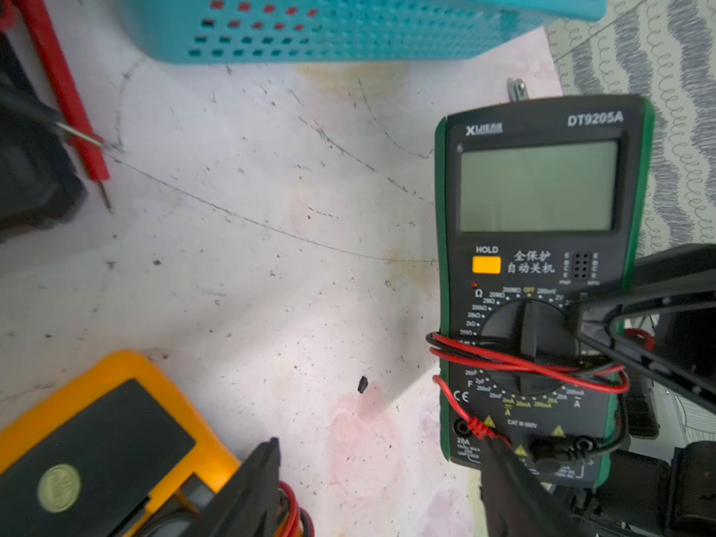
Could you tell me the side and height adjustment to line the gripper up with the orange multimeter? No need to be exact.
Left: 92 mm / down: 15 mm.

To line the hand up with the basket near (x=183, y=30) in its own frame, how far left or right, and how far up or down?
Left: 85 mm / up: 114 mm.

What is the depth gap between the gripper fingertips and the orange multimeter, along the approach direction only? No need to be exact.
Approx. 9 mm.

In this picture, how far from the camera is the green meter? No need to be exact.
Approx. 141 mm.

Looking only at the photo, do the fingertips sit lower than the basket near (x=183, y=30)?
Yes.

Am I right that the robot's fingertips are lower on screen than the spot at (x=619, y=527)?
No.

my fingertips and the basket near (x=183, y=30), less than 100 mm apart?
No.

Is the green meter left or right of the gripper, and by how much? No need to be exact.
Right: 70 mm.

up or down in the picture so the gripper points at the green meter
Up.

